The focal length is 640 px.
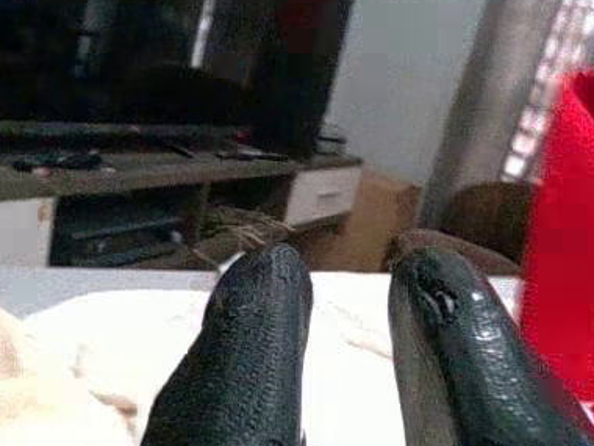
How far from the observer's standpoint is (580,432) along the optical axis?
62 mm

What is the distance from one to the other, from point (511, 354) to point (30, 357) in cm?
37.4

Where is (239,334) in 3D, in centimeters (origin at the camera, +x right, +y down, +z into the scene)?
(-0.6, 1.2, 7.1)

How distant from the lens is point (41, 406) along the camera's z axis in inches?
13.79

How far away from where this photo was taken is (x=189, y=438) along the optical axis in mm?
61

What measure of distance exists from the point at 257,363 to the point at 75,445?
304 mm

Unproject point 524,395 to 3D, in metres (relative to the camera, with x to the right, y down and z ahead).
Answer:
(0.023, 0.017, 0.063)

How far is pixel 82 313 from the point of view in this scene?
0.581 m

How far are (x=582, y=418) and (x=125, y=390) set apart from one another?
0.386 meters

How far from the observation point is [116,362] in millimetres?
453

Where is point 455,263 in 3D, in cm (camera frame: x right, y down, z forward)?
(2.1, 0.5, 8.3)

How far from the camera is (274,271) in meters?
0.084

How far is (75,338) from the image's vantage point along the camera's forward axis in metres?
0.526

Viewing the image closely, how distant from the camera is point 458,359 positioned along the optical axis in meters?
0.068

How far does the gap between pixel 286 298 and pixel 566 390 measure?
0.033 m

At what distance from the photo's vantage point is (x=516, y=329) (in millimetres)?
73
